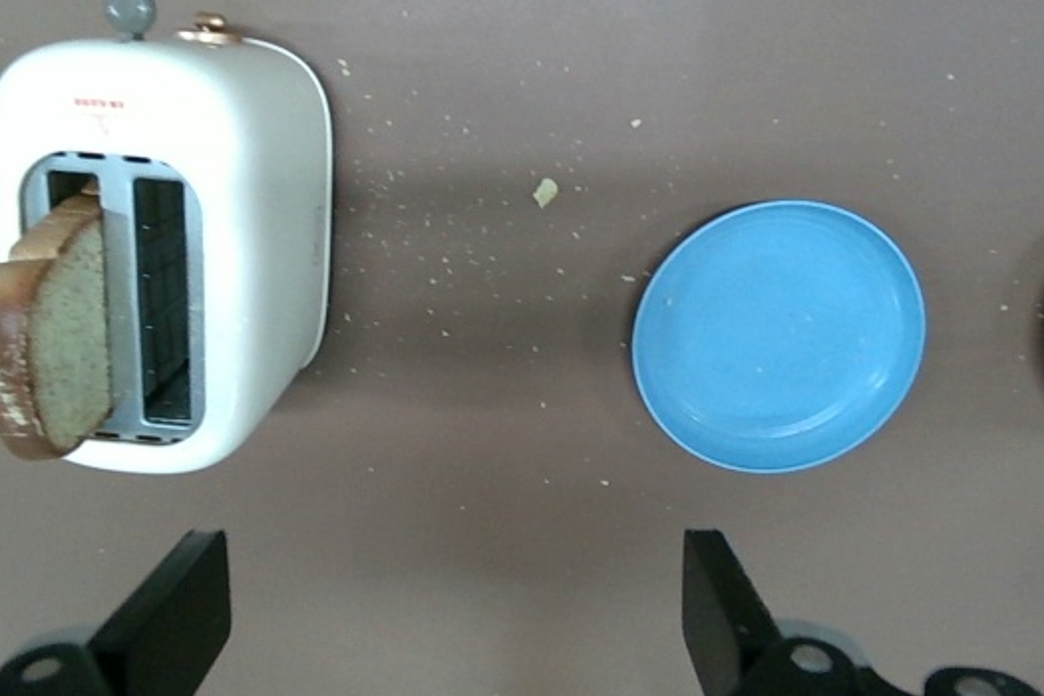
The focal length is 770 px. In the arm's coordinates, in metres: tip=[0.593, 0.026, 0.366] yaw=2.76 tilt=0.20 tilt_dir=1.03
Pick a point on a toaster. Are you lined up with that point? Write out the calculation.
Toaster: pixel (197, 132)
Going straight down, the gripper lands at: (509, 190)
Error right in the picture ≈ -0.137 m
Error up in the picture ≈ 0.063 m
Picture right, in the arm's axes = (cos(yaw), sin(yaw)) = (cos(2.76), sin(2.76)) = (-0.928, 0.372)
Picture up, in the arm's axes = (-sin(yaw), cos(yaw)) = (-0.372, -0.928)
Move = error right × picture right + error up × picture up = -0.137 × (-0.928, 0.372) + 0.063 × (-0.372, -0.928) = (0.104, -0.109) m
New position = tip + move = (0.593, 0.026) + (0.104, -0.109) = (0.697, -0.083) m
Length of the move = √(0.104² + (-0.109)²) = 0.151 m
Lined up (within 0.02 m)? 0.151 ≥ 0.02, so no
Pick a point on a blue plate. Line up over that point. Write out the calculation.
Blue plate: pixel (782, 321)
Going straight down, the gripper lands at: (509, 190)
Error right in the picture ≈ 0.189 m
Error up in the picture ≈ -0.095 m
Picture right, in the arm's axes = (cos(yaw), sin(yaw)) = (cos(2.76), sin(2.76)) = (-0.928, 0.372)
Picture up, in the arm's axes = (-sin(yaw), cos(yaw)) = (-0.372, -0.928)
Move = error right × picture right + error up × picture up = 0.189 × (-0.928, 0.372) + (-0.095) × (-0.372, -0.928) = (-0.140, 0.158) m
New position = tip + move = (0.593, 0.026) + (-0.140, 0.158) = (0.453, 0.184) m
Length of the move = √((-0.140)² + 0.158²) = 0.211 m
Lined up before the move (within 0.02 m)? 0.211 ≥ 0.02, so no
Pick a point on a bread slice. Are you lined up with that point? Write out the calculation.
Bread slice: pixel (44, 305)
Going straight down, the gripper lands at: (509, 190)
Error right in the picture ≈ -0.191 m
Error up in the picture ≈ -0.002 m
Picture right, in the arm's axes = (cos(yaw), sin(yaw)) = (cos(2.76), sin(2.76)) = (-0.928, 0.372)
Picture up, in the arm's axes = (-sin(yaw), cos(yaw)) = (-0.372, -0.928)
Move = error right × picture right + error up × picture up = -0.191 × (-0.928, 0.372) + (-0.002) × (-0.372, -0.928) = (0.178, -0.069) m
New position = tip + move = (0.593, 0.026) + (0.178, -0.069) = (0.771, -0.043) m
Length of the move = √(0.178² + (-0.069)²) = 0.191 m
Lined up (within 0.02 m)? 0.191 ≥ 0.02, so no
